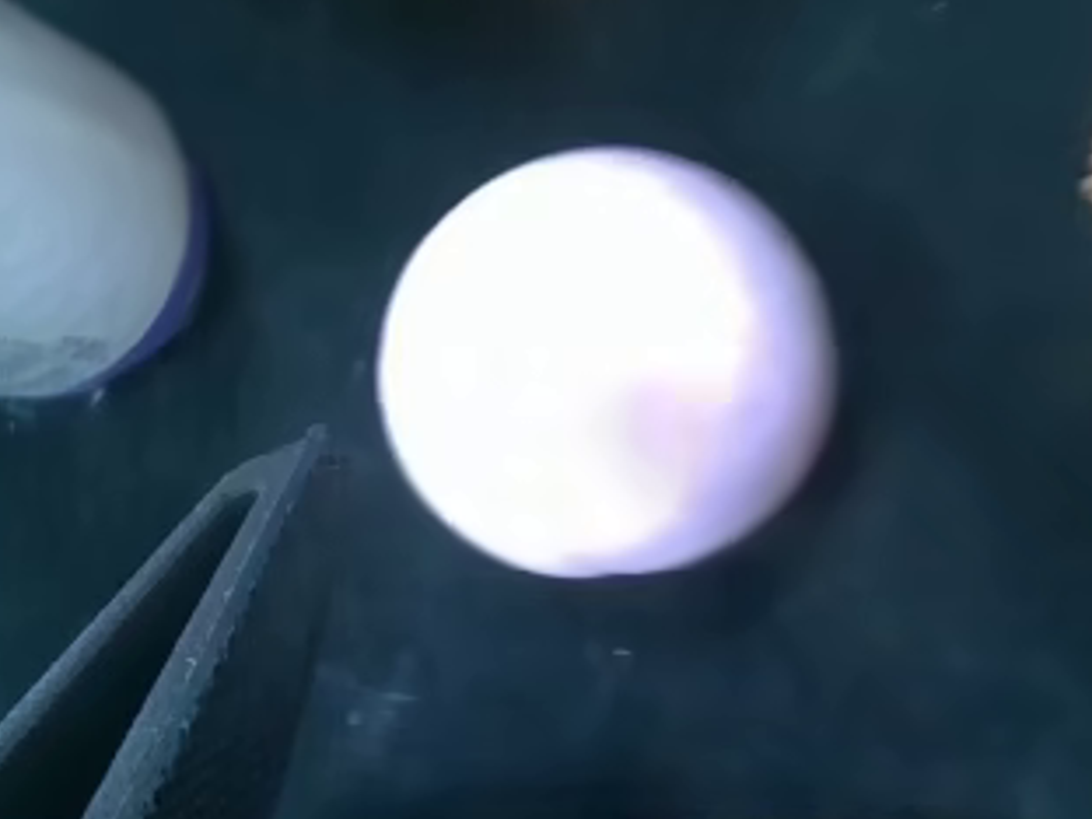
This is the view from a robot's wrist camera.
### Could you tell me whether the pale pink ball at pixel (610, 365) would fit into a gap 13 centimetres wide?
Yes.

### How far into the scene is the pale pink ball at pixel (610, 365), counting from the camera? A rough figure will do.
16 centimetres.

